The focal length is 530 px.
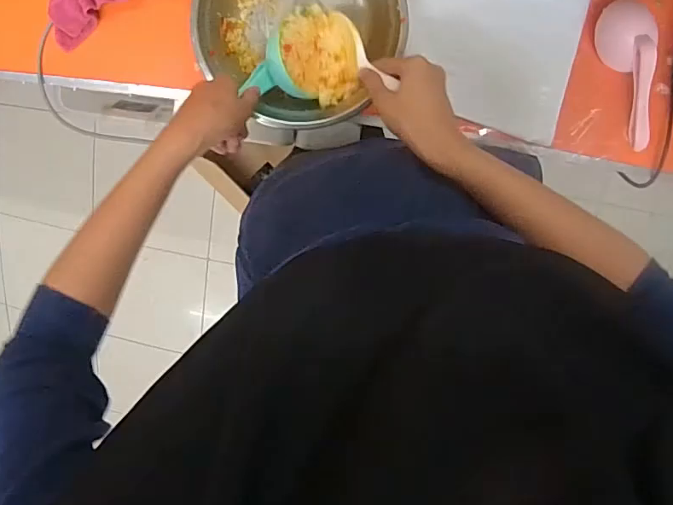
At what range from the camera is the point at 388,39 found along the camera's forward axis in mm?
547

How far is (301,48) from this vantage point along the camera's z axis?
543 millimetres

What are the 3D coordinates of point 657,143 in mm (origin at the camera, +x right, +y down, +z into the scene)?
(482, -139, 661)

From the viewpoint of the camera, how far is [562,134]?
636mm

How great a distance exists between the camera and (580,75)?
604 millimetres

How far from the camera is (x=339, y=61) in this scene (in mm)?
563

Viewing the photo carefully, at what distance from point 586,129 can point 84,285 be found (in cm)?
61.9

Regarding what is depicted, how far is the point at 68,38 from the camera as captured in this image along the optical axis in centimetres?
57.4

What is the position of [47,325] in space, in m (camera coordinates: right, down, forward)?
(-0.219, 0.063, 0.358)

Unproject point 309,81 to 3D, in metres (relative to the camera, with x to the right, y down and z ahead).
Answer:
(-0.028, -0.189, 0.558)

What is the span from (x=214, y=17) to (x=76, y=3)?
0.19 metres

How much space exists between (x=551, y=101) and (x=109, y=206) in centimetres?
53.8

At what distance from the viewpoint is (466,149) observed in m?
0.42

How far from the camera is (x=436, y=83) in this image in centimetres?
44.5

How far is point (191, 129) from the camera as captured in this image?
0.42 m
